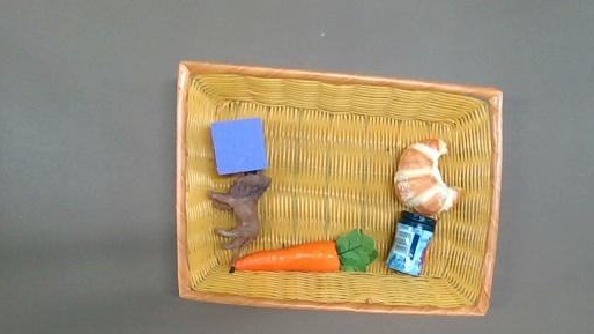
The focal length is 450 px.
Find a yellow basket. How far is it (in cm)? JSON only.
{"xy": [339, 130], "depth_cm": 59.1}
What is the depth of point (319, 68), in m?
0.589
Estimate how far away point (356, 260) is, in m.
0.584
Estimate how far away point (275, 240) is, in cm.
60.3
